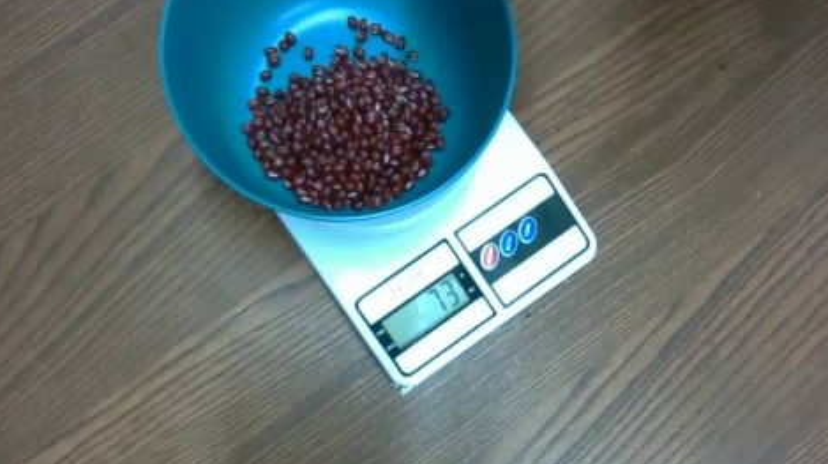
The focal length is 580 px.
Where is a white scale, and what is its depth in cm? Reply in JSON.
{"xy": [435, 269], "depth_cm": 34.5}
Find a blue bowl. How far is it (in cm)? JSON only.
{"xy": [219, 25], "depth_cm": 30.2}
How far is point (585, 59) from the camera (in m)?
0.382
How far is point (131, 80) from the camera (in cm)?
36.9
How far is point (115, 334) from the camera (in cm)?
35.4
